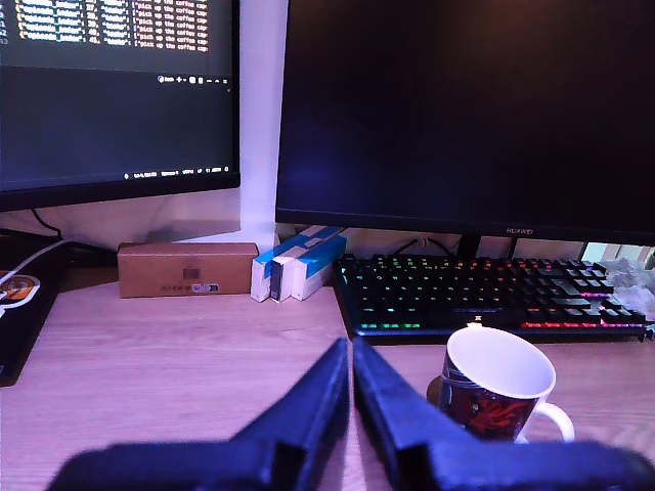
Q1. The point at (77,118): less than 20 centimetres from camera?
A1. No

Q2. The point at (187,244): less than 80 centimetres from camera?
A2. Yes

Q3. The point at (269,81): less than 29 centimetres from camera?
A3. No

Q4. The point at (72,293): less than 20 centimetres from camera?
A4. No

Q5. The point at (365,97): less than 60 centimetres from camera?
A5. Yes

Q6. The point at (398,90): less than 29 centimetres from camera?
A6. No

